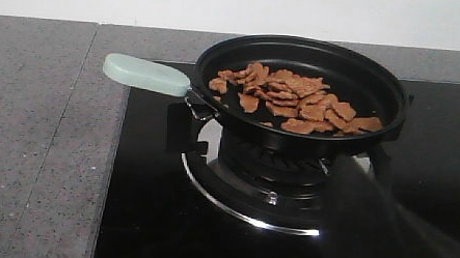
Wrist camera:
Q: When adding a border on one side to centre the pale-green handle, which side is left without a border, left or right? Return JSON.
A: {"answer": "right"}
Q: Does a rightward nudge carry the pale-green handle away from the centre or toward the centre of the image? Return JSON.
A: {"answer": "toward the centre"}
